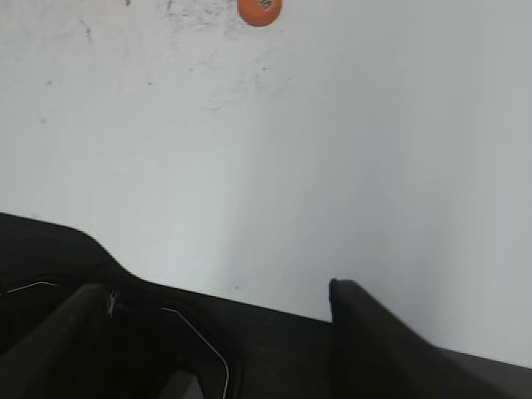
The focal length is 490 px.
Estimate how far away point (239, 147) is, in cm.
32.0
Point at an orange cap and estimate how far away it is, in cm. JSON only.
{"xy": [259, 12], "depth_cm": 31.5}
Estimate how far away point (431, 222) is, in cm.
30.6
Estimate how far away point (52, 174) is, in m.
0.328
